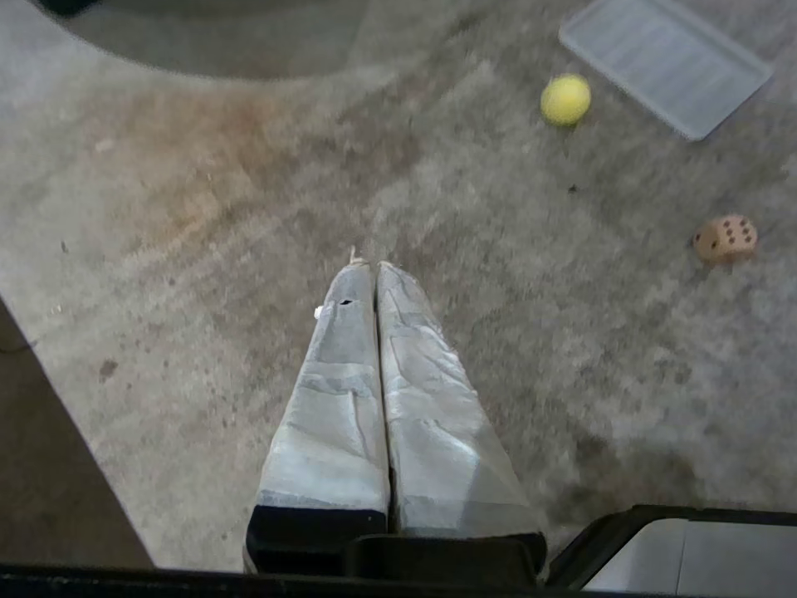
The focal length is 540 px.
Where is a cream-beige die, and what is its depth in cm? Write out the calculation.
Pixel: (724, 239)
Endpoints: (714, 218), (734, 259)
Size in the image = sqrt((734 - 714)^2 + (259 - 218)^2) = 46 px
Actual size ≈ 5.7 cm
Distance from the camera = focal length * actual size / size in the image = 540 * 5.7 / 46 = 66.9 cm
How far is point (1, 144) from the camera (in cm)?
80.1
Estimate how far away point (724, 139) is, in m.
0.76
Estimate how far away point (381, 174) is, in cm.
76.3
